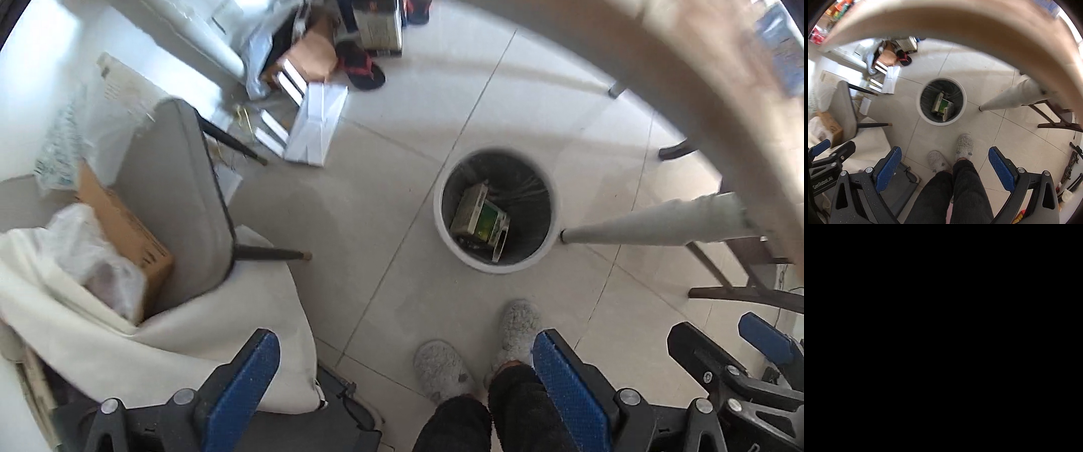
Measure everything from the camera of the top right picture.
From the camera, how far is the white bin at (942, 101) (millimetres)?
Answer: 644 millimetres.
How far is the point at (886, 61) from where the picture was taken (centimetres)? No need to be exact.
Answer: 75 centimetres.
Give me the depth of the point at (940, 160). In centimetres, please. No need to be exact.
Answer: 69 centimetres.
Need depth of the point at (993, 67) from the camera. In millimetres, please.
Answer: 745 millimetres.
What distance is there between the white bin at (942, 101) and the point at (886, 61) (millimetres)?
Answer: 655 millimetres.
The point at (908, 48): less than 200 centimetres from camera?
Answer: Yep.
